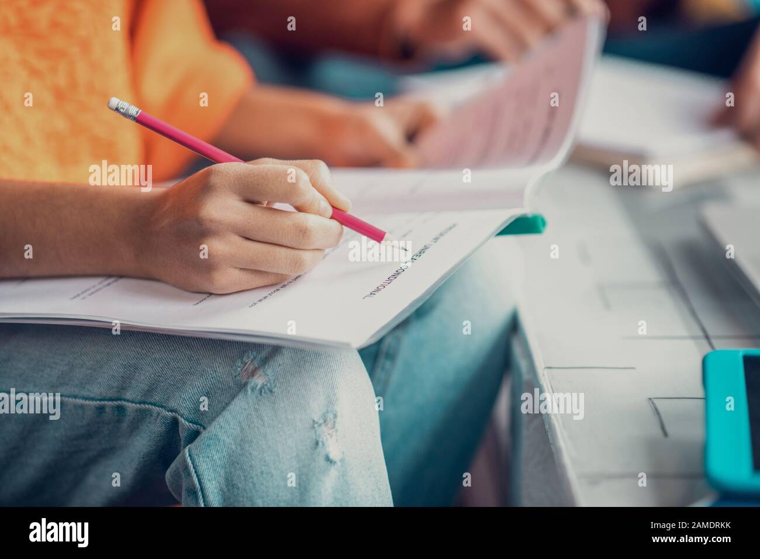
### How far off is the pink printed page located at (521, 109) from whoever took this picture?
approximately 661 millimeters

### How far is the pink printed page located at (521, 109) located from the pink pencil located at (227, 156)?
approximately 275 millimeters

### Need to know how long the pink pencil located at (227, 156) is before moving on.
approximately 168 millimeters

